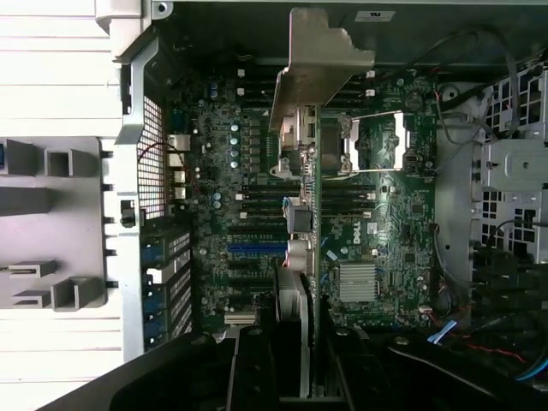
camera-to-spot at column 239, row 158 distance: 0.39 m
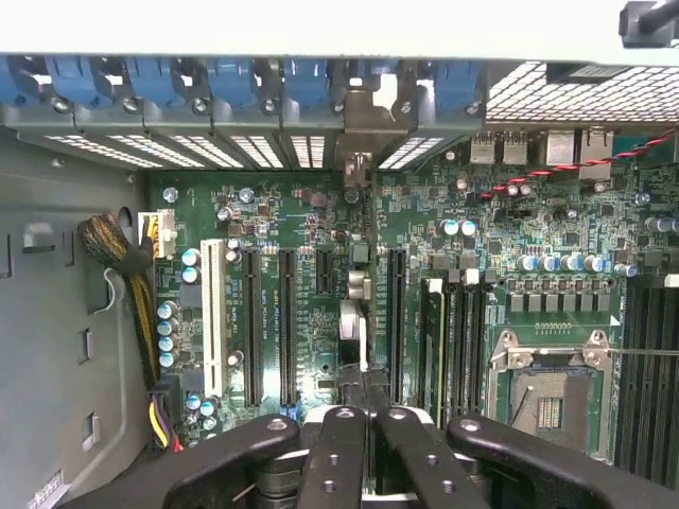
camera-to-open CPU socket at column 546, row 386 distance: 0.25 m
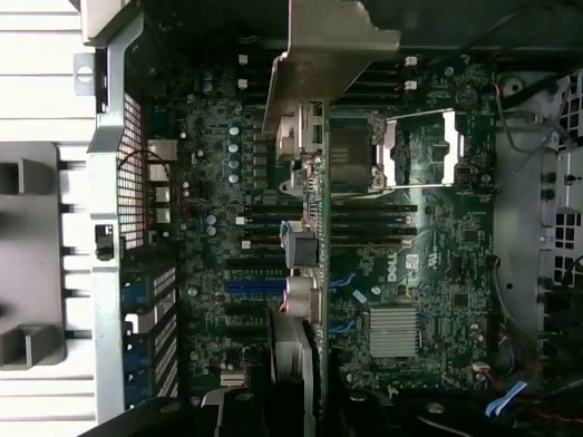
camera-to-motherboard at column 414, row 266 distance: 0.40 m
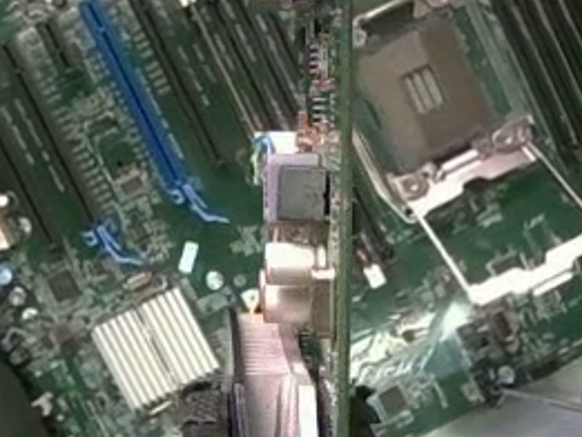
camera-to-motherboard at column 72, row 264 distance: 0.39 m
